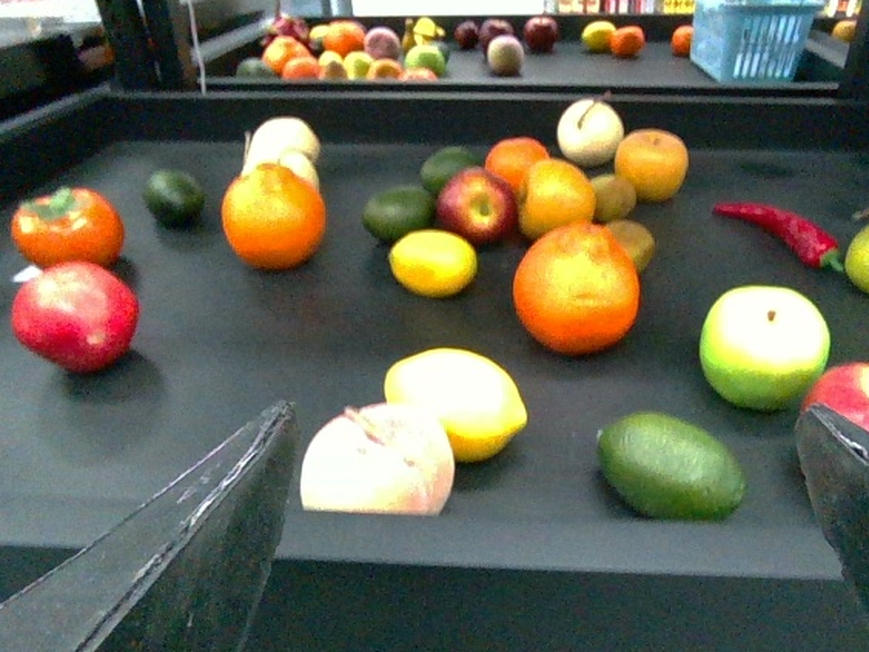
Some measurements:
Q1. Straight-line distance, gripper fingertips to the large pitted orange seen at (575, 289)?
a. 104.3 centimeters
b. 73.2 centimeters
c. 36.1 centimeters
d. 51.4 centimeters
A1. c.

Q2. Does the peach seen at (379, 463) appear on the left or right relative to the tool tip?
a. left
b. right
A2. a.

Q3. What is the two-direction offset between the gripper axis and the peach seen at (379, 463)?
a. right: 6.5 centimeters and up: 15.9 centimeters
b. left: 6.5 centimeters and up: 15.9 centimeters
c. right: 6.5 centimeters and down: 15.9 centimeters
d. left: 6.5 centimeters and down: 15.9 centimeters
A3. d.

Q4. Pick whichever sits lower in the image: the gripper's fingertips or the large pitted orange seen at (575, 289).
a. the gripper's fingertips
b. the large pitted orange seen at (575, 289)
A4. a.

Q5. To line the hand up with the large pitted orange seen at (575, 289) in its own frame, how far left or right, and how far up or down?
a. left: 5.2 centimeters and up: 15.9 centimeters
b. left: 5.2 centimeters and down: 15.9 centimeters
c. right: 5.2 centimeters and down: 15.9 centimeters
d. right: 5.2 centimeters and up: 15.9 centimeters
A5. c.

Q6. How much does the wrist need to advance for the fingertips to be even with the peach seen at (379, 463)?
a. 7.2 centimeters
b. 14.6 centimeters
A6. b.

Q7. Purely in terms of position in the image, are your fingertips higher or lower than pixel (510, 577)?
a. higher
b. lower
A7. a.

